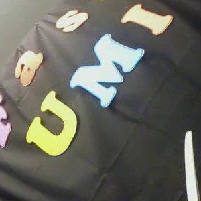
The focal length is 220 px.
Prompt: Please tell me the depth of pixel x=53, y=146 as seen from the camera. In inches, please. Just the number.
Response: 46.1

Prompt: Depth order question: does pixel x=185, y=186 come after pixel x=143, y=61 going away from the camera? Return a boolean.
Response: False

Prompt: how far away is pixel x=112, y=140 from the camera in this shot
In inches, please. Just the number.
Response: 41.1

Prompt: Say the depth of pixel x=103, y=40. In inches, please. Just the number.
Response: 48.3

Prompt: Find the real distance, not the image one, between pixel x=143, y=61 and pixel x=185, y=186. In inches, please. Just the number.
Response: 28.8

